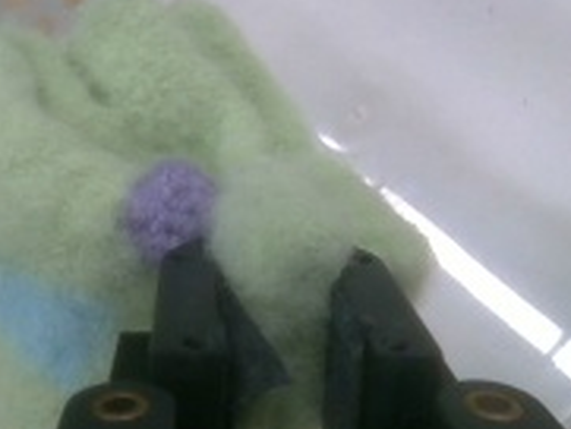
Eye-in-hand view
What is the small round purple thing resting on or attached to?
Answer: It is on the soft, fuzzy green fabric.
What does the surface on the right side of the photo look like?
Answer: It is a smooth, glossy, whitish surface with bright reflections on it.
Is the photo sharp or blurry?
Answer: The photo is rather blurry, with soft edges and little fine detail.
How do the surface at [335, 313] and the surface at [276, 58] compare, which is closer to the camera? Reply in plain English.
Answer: The surface at [335, 313], it seems.
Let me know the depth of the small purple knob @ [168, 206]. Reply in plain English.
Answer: Close to 9.4 cm.
